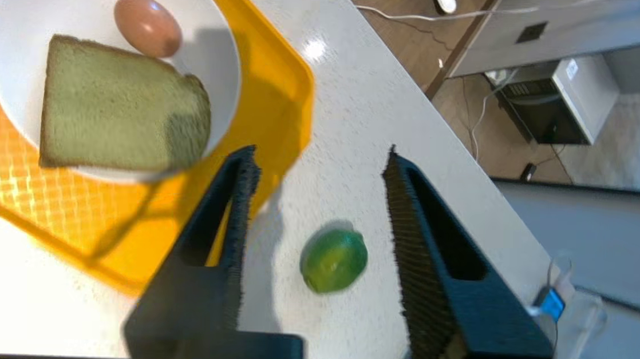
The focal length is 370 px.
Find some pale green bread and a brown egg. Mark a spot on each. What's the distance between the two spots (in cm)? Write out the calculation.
Pale green bread: at (126, 108), depth ~ 31.1 cm
Brown egg: at (147, 24), depth ~ 29.7 cm
Difference in the image plane ~ 7.0 cm
Depth difference = 31.1 - 29.7 = 1.4 cm
Straight-line distance = sqrt(difference in the image plane**2 + depth difference**2) = sqrt(7.0**2 + 1.4**2) = 7.1 cm
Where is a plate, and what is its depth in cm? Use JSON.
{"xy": [50, 4], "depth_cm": 28.1}
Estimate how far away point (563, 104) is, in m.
1.640
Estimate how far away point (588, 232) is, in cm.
81.1
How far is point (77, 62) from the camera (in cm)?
29.1
